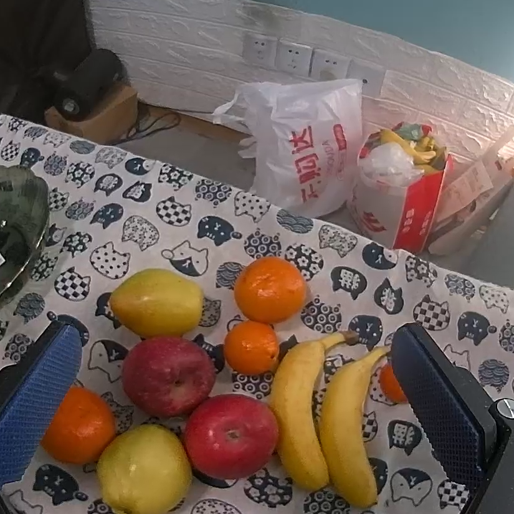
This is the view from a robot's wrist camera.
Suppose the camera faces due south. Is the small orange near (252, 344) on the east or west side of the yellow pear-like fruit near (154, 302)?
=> West.
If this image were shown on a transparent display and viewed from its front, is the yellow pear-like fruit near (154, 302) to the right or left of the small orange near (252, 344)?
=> Left.
